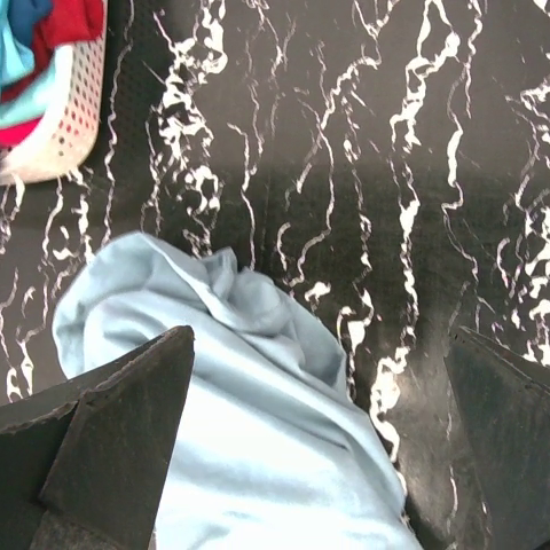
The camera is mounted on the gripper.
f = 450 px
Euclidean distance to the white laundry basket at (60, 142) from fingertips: 32.5 cm
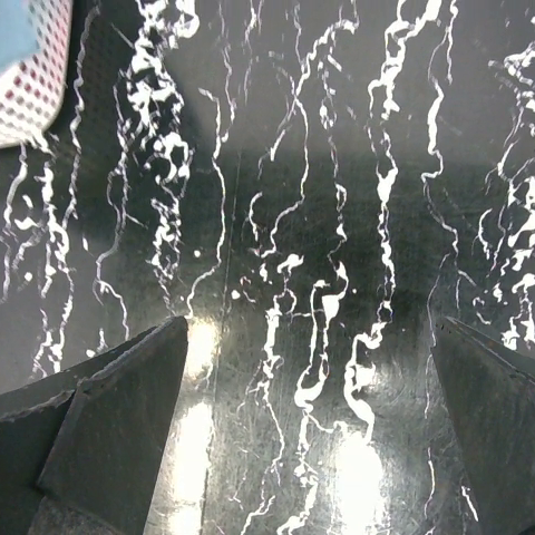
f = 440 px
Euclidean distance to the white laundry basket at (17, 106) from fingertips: 32.8 cm
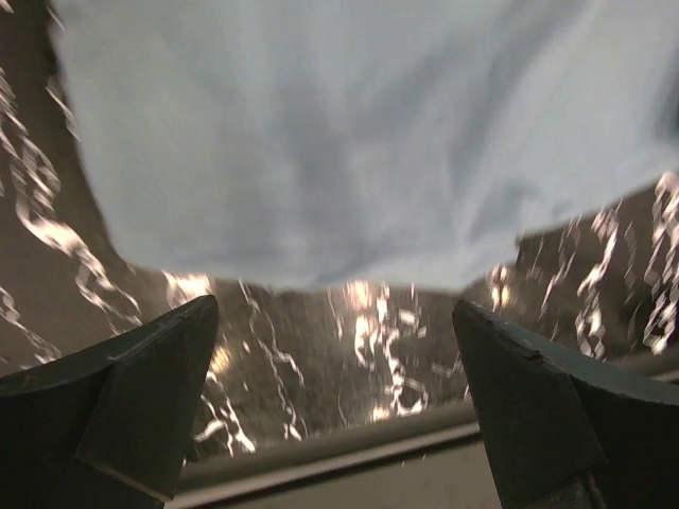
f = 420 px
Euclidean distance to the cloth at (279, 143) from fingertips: 12.8 cm
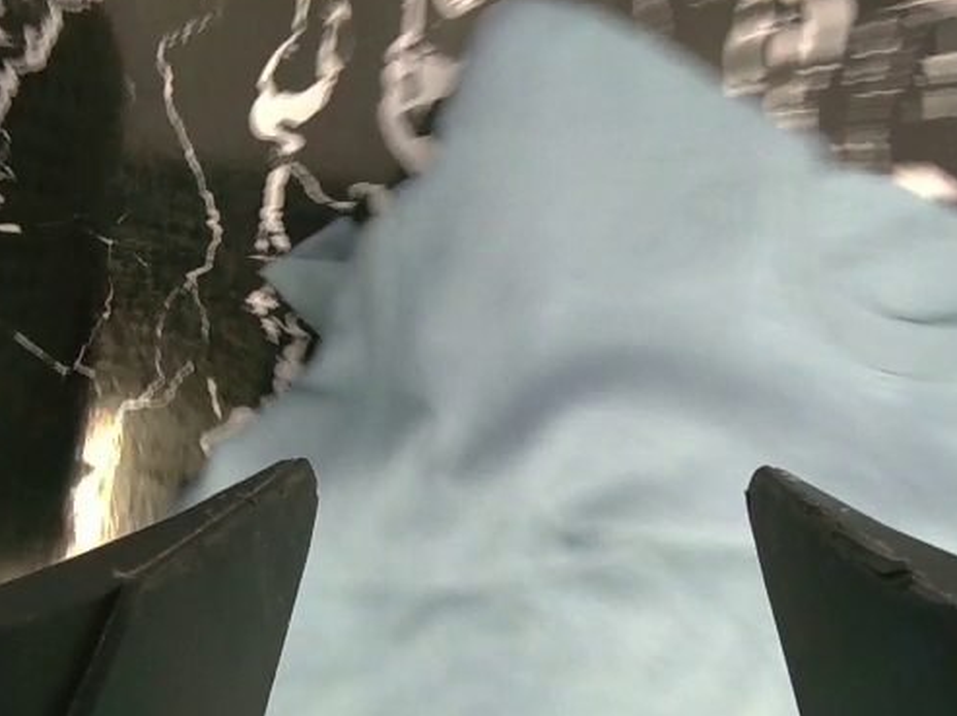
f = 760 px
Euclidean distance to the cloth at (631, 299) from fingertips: 14.5 cm
